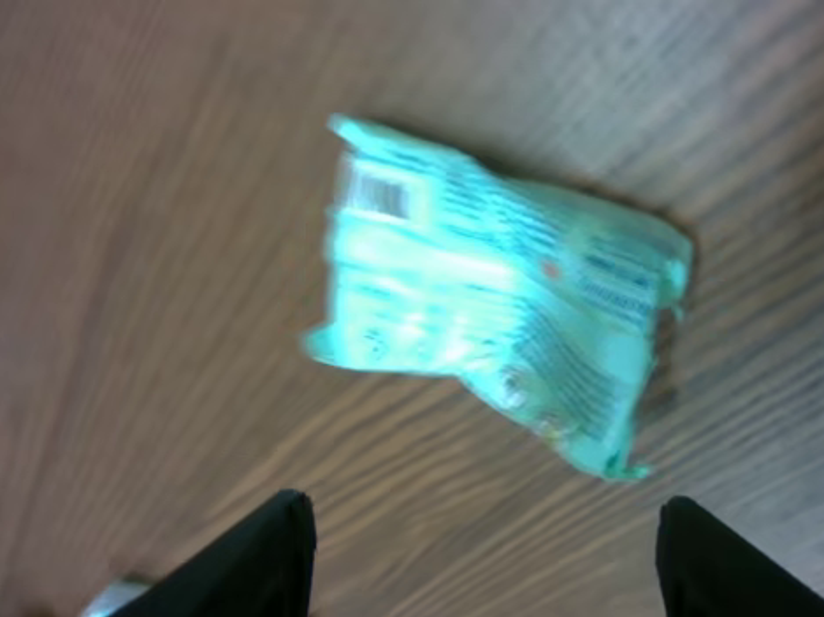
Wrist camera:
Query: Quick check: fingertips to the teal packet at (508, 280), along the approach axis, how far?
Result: Around 0.070 m
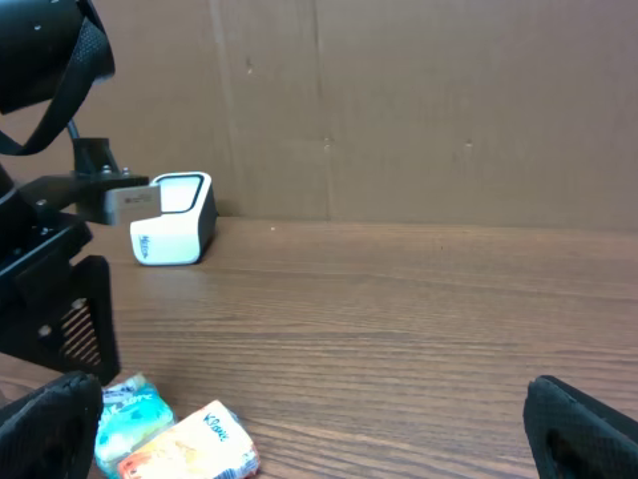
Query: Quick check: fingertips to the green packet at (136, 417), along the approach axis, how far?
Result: Around 0.142 m
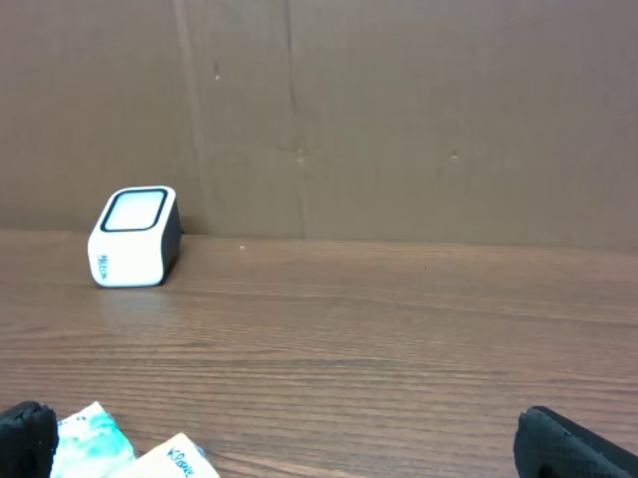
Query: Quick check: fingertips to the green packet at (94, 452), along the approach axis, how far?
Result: Around 0.142 m
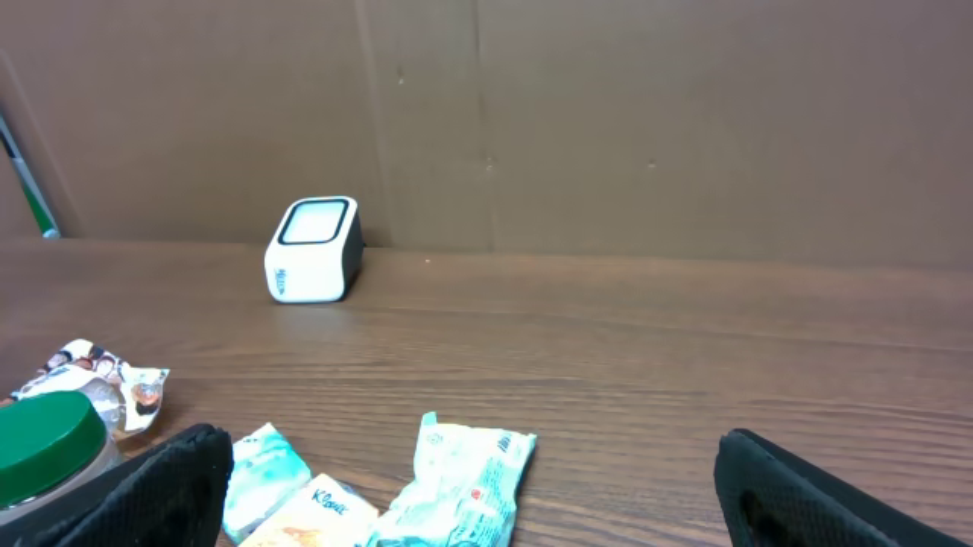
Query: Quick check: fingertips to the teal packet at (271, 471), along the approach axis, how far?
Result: Around 0.145 m
